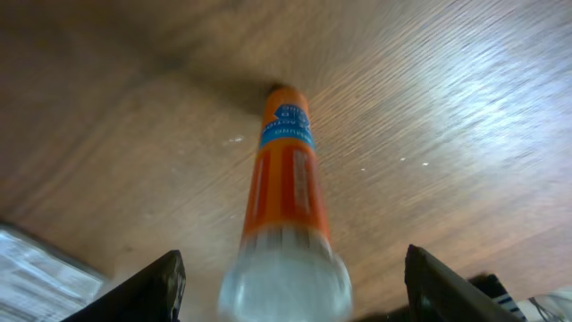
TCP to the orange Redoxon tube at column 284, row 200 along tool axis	0.7 cm
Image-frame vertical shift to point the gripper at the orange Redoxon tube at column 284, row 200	up
